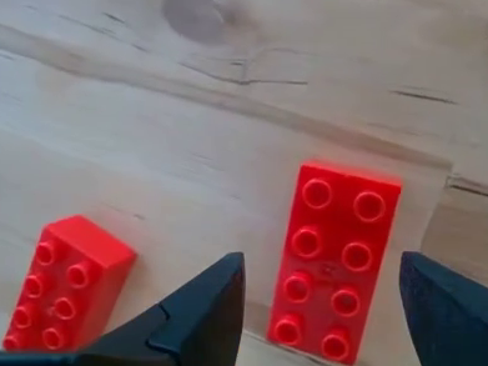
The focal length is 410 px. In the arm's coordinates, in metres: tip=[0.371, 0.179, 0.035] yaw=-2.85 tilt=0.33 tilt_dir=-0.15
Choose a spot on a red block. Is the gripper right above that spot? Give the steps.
Red block: pixel (333, 261)
Spot straight below the gripper: (339, 245)
Offset right in the image ≈ -0.002 m
Offset up in the image ≈ -0.006 m
Image right, in the arm's axes = (cos(yaw), sin(yaw)) = (cos(-2.85), sin(-2.85)) = (-0.958, -0.287)
Image up, in the arm's axes = (-sin(yaw), cos(yaw)) = (0.287, -0.958)
Move = offset right × image right + offset up × image up = -0.002 × (-0.958, -0.287) + (-0.006) × (0.287, -0.958) = (0.000, 0.006) m
Goal = tip + move = (0.371, 0.179) + (0.000, 0.006) = (0.371, 0.185) m
Distance to move = √(0.000² + 0.006²) = 0.006 m
Lined up (within 0.02 m)? 0.006 < 0.02, so yes
